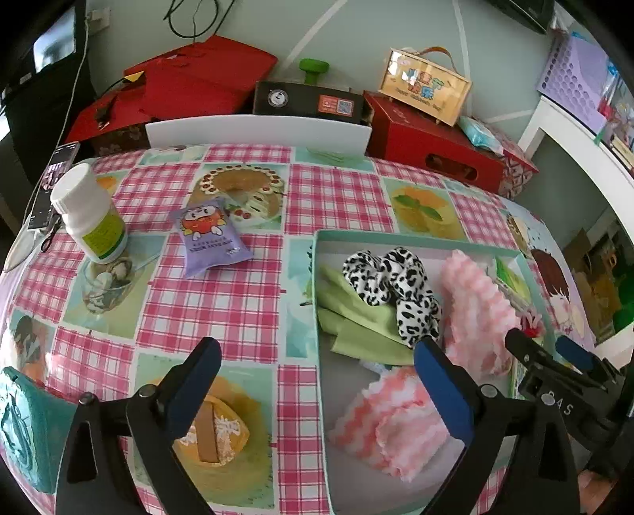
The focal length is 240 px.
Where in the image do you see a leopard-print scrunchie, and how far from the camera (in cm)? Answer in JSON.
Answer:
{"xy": [392, 285], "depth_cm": 15.2}

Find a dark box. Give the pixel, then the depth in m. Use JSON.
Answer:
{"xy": [309, 101], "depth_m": 0.317}

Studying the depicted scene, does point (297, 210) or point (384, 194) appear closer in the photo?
point (297, 210)

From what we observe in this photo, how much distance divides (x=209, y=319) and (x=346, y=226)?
16.4cm

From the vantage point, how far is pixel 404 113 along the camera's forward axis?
0.423 metres

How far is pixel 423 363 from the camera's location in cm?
9.7

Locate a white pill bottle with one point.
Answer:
[89, 214]

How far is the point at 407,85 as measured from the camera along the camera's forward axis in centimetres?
40.8

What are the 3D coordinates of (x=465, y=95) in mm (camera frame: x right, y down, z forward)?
(321, -380, 343)

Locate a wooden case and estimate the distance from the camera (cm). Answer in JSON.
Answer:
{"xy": [426, 85], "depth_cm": 38.4}

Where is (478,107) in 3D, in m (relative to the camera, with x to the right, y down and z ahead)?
(0.504, -0.510, 0.493)

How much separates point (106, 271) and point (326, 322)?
23.1 centimetres

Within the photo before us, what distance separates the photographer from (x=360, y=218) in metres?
0.265

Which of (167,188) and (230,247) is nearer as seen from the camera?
(230,247)

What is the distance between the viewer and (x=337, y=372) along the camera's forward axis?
0.169m

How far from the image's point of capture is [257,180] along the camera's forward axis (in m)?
0.275

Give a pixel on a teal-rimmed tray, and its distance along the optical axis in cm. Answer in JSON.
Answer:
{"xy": [416, 238], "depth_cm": 22.2}

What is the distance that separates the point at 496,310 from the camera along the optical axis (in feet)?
0.610

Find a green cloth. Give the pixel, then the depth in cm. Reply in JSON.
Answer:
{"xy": [356, 317], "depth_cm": 17.1}

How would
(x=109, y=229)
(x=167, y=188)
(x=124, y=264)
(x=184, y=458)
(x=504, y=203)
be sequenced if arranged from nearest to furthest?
(x=184, y=458) → (x=109, y=229) → (x=124, y=264) → (x=167, y=188) → (x=504, y=203)

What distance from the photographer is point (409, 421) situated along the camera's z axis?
13.0cm

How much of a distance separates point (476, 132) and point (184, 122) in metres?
0.610

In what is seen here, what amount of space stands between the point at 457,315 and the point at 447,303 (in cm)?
2.2
